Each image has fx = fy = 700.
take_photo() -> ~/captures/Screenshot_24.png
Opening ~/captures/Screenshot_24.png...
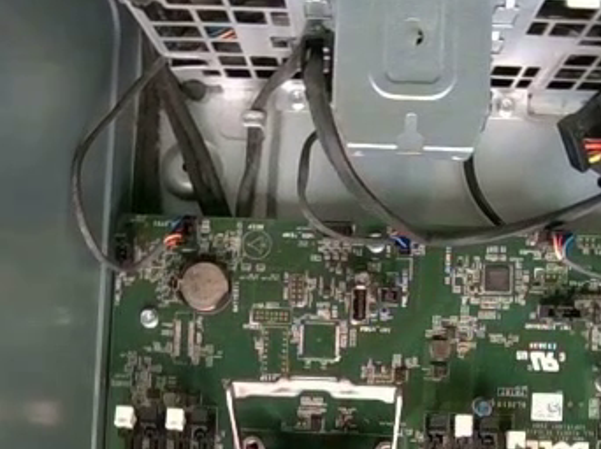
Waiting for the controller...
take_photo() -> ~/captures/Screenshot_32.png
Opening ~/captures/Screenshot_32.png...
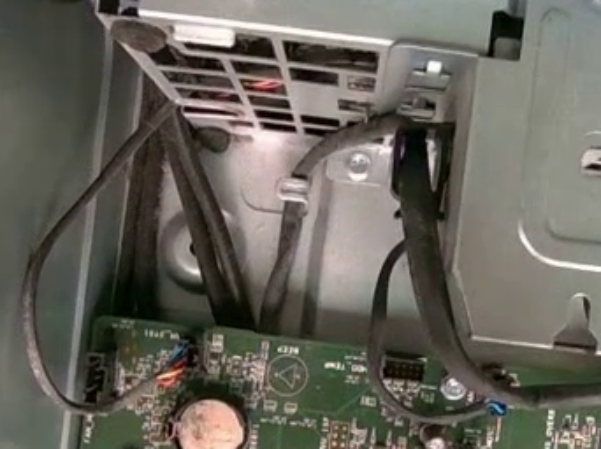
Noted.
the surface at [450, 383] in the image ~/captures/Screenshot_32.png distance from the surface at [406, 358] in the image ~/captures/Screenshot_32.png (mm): 15
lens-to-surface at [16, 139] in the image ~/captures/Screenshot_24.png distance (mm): 226
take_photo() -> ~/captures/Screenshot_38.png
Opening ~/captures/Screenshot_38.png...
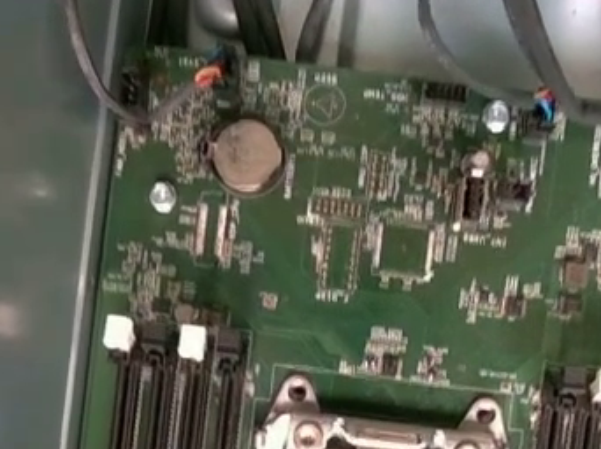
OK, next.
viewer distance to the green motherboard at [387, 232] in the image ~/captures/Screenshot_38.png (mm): 205
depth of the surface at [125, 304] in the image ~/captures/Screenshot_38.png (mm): 209
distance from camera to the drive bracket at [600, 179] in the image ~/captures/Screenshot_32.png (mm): 126
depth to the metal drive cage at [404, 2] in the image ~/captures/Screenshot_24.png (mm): 224
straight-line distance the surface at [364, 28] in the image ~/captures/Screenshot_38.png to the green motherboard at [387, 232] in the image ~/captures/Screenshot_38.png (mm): 68
